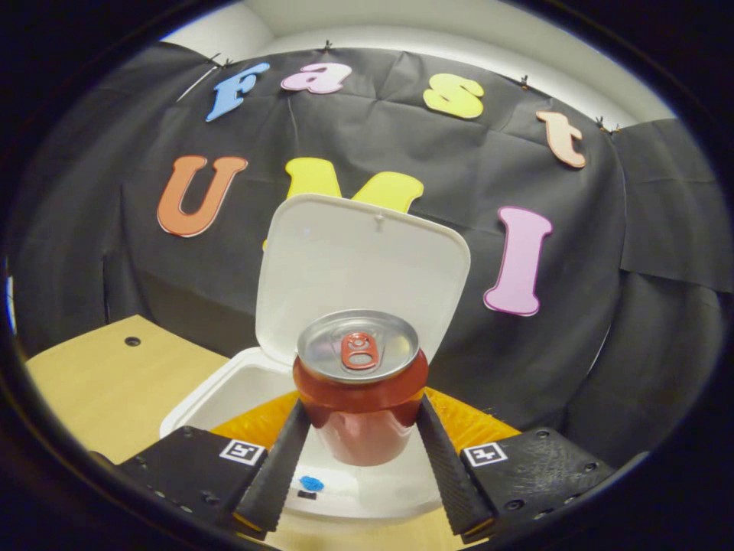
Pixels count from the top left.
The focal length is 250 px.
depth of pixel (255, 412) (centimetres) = 9.9
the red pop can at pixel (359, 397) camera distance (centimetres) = 8.9
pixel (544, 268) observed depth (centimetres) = 49.5
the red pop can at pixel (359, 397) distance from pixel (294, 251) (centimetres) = 15.6
